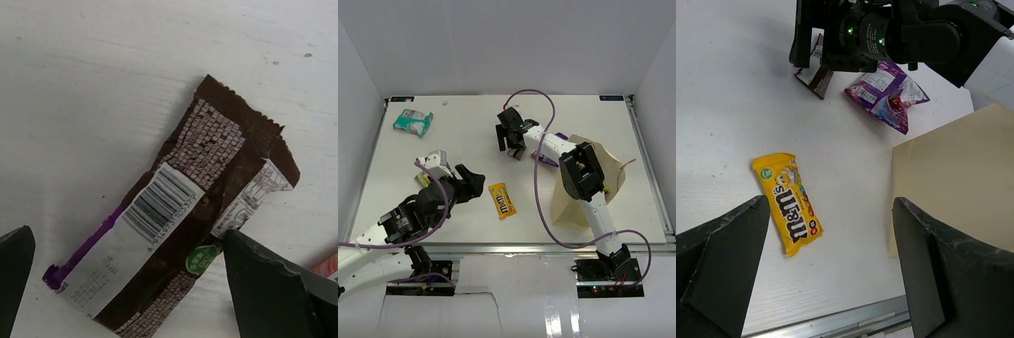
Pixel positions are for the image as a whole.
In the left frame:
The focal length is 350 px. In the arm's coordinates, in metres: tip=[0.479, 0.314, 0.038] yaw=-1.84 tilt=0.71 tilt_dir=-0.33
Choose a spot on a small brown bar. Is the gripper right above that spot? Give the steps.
Small brown bar: at (178, 217)
Where the gripper would land: (128, 238)
Gap right in the picture ≈ 0.020 m
Gap up in the picture ≈ 0.011 m
Picture right, in the arm's axes = (cos(yaw), sin(yaw)) = (cos(-1.84), sin(-1.84)) = (-0.266, -0.964)
Picture up, in the arm's axes = (-sin(yaw), cos(yaw)) = (0.964, -0.266)
Move = gap right * picture right + gap up * picture up = 0.020 * (-0.266, -0.964) + 0.011 * (0.964, -0.266) = (0.005, -0.022) m
Goal = tip + move = (0.479, 0.314) + (0.005, -0.022) = (0.484, 0.292) m
Length of the move = sqrt(0.005^2 + (-0.022)^2) = 0.023 m
Lined up (within 0.02 m)? 0.023 >= 0.02, so no
